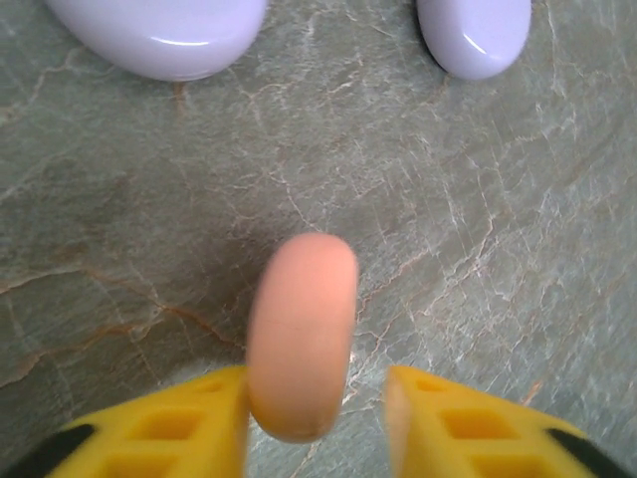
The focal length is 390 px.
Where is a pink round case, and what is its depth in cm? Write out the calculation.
Position in the image: (302, 334)
Edge pixels: (282, 440), (317, 232)
Size in pixels = √((317 − 282)² + (440 − 232)²) = 211 px
True size ≈ 4.4 cm
Depth = focal length × true size / size in pixels = 390 × 4.4 / 211 = 8.1 cm
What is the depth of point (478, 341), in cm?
17.1
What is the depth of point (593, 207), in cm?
22.3
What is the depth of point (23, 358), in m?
0.084
